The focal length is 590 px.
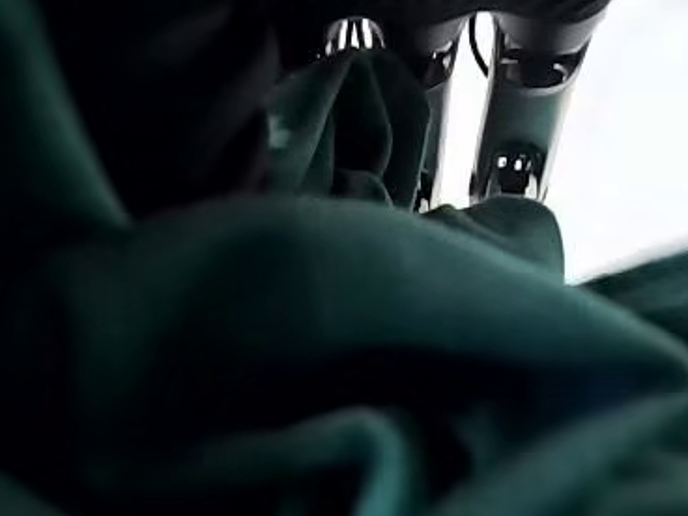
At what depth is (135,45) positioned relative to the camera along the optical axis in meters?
0.079

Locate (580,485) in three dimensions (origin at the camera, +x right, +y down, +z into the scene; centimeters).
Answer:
(2.4, 2.3, 5.8)

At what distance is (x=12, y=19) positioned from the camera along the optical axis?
2.00 inches

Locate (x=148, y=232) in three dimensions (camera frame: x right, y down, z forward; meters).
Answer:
(-0.021, -0.003, 0.064)

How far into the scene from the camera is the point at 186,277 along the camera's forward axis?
0.196 ft

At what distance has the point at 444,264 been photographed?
2.39 inches

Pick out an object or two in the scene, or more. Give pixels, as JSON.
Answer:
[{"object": "teal cloth", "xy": [402, 492]}]

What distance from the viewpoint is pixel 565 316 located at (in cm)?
6.5

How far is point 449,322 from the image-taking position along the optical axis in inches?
2.36

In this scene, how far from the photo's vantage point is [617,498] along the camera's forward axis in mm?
57

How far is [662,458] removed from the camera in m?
0.062

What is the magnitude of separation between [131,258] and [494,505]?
0.044 m
